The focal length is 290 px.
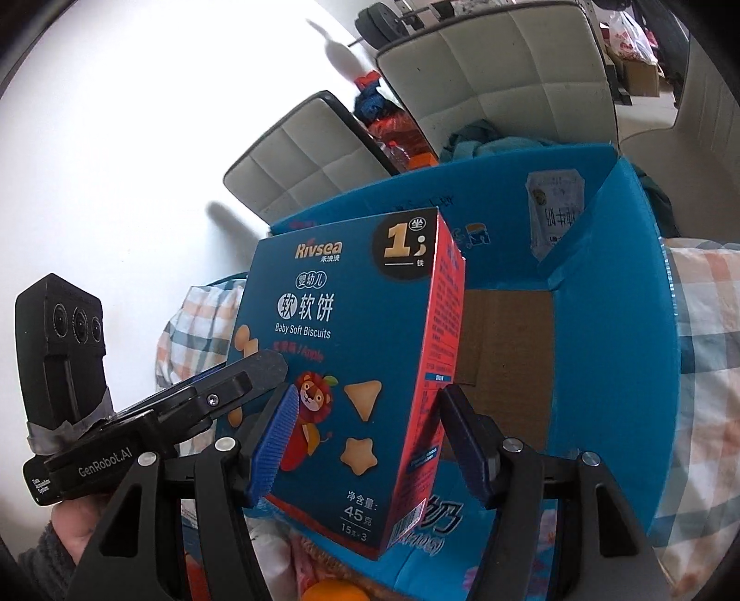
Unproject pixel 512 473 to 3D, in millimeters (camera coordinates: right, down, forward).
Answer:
(39, 44, 63)

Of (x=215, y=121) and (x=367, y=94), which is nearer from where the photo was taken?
(x=215, y=121)

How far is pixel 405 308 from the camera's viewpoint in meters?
0.106

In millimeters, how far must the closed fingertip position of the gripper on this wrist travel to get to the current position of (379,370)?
28

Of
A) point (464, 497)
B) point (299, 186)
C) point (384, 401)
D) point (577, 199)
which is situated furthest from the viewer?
point (299, 186)

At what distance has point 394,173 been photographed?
1.837 ft

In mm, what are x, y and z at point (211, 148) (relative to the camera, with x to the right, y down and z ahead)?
(-496, -515, 685)

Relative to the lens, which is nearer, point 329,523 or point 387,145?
point 329,523

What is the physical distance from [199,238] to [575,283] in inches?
33.42

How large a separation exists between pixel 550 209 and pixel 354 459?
0.601 ft

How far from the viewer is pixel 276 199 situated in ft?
2.179

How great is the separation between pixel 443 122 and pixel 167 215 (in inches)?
28.22

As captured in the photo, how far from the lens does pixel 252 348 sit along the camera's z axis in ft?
0.481

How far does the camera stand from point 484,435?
0.265 ft

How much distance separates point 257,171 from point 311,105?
23.3 cm

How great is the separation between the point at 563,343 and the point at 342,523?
0.592 ft

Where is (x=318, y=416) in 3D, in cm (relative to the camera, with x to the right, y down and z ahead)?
(-2.2, 4.5, 11.7)

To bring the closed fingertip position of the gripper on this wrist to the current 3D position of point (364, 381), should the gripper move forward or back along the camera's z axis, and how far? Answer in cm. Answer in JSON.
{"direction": "back", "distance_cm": 2.1}

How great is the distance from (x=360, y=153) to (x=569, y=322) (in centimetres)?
51.2

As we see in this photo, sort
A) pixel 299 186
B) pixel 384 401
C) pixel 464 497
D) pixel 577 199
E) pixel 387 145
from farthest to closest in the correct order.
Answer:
pixel 387 145 → pixel 299 186 → pixel 464 497 → pixel 577 199 → pixel 384 401

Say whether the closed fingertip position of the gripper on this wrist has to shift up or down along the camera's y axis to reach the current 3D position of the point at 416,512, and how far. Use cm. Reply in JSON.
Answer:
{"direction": "down", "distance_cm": 6.1}

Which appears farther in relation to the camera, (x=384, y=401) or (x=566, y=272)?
(x=566, y=272)

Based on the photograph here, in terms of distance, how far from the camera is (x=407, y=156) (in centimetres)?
121.7

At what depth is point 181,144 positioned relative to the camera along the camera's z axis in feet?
1.975

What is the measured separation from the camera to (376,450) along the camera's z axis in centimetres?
9.9

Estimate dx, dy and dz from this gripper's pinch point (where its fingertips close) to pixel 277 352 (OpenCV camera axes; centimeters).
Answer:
(-4.7, -1.7, 0.7)

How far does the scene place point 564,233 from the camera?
15.8 centimetres
